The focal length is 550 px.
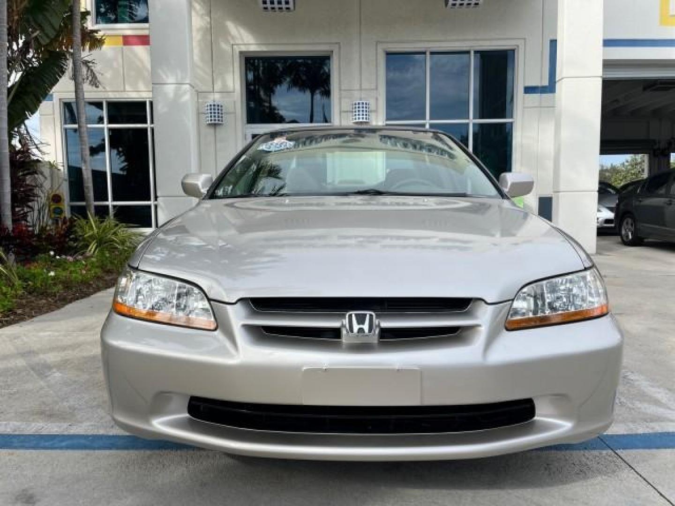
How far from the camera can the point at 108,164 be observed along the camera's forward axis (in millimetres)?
10898

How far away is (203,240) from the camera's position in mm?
2209

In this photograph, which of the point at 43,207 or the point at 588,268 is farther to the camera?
the point at 43,207

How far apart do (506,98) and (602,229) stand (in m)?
7.05

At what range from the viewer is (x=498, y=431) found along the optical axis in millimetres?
1855

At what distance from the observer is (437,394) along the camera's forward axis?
1751 millimetres

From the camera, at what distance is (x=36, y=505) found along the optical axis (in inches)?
81.3

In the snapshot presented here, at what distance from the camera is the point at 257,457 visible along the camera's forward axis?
2293 millimetres

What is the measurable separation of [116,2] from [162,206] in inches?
180

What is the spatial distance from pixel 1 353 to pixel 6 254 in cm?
273

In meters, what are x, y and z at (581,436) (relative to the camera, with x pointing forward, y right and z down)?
(1.90, 0.85, 0.64)

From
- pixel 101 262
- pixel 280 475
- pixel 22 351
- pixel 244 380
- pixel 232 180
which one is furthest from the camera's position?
pixel 101 262

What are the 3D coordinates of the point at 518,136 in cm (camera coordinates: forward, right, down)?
(1014, 335, -217)

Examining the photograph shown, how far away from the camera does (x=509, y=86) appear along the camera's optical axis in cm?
1014

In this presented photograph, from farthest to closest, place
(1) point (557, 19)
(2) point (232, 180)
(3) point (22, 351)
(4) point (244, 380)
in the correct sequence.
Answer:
(1) point (557, 19), (3) point (22, 351), (2) point (232, 180), (4) point (244, 380)

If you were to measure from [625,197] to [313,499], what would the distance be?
462 inches

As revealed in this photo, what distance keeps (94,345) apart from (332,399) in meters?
3.01

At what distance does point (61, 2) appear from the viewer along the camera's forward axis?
7.37 meters

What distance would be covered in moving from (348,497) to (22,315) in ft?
14.0

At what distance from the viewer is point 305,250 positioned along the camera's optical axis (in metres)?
2.01

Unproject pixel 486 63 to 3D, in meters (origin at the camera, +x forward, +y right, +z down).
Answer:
(10.16, 2.77, -3.51)

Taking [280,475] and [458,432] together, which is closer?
[458,432]

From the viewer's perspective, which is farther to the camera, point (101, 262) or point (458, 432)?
point (101, 262)
